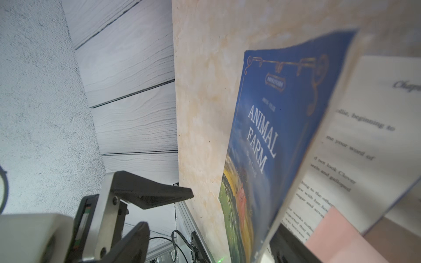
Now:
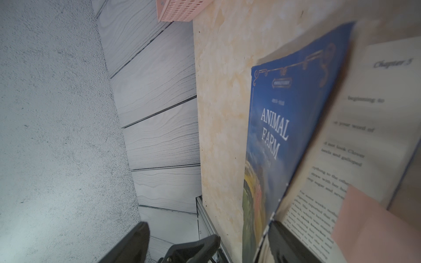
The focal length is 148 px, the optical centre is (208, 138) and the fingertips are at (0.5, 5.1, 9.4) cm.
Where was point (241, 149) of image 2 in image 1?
[215, 133]
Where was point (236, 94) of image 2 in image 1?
[211, 75]
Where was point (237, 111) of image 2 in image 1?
[212, 94]
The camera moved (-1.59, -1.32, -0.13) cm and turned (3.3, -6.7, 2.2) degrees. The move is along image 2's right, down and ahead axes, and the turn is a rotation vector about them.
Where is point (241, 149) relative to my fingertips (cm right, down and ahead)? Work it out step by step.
Match in image 1: (215, 133)
Lens distortion: small
Corrected for the turn = (215, 133) rotated by (-3.3, 6.7, -2.2) degrees = (232, 141)
Parallax in x = 232 − 241 = -9 px, too small to triangulate
Depth ≈ 24.9 cm
Right of the camera ≈ 5.6 cm
Down from the camera ≈ 1.7 cm
Offset = (right, down, depth) − fingertips = (5.6, 1.7, 24.9) − (0.5, 5.1, 9.4) = (5.1, -3.4, 15.5) cm
Would closing now pinch that exact spot? no
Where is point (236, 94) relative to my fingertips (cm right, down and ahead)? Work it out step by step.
Match in image 1: (211, 75)
Lens distortion: small, but non-square pixels can throw off triangulation
Depth ≈ 24.0 cm
Right of the camera ≈ 4.6 cm
Down from the camera ≈ -6.7 cm
Offset = (right, down, depth) − fingertips = (4.6, -6.7, 24.0) − (0.5, 5.1, 9.4) = (4.1, -11.8, 14.6) cm
Would closing now pinch that exact spot? no
